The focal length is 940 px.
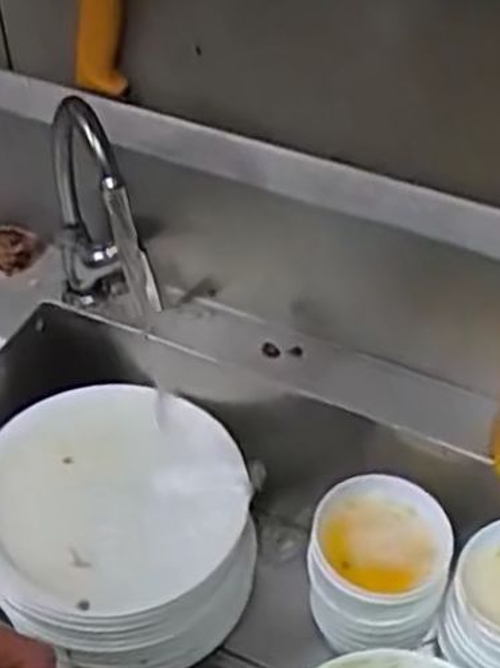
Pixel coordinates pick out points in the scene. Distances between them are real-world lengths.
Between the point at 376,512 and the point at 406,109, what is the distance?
30.7 centimetres

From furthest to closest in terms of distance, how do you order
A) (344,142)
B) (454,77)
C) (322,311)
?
(322,311) → (344,142) → (454,77)

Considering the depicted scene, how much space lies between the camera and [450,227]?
70.6 cm

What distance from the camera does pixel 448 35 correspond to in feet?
2.118

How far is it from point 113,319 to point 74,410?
0.095 m

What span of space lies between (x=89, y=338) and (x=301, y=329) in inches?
7.69

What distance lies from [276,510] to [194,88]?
44.1 cm

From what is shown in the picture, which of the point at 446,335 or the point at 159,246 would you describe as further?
the point at 159,246

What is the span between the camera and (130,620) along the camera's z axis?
2.352 ft

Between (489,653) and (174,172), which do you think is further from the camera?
(174,172)

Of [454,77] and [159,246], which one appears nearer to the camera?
[454,77]

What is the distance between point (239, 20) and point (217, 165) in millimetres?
111

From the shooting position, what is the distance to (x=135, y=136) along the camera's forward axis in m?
0.786

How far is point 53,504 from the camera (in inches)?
30.91

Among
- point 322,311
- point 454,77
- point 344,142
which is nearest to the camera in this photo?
point 454,77

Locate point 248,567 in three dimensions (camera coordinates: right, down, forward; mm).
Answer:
(-1, 198, 779)

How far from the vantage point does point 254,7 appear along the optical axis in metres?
0.689

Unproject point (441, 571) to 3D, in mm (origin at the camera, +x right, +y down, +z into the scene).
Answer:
(149, 185, 722)

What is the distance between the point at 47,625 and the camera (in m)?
0.716

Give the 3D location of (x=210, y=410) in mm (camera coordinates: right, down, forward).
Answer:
(-36, 71, 854)

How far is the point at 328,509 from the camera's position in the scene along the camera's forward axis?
764 millimetres

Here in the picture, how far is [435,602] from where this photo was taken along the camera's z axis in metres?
0.717

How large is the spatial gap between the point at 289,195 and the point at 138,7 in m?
0.178
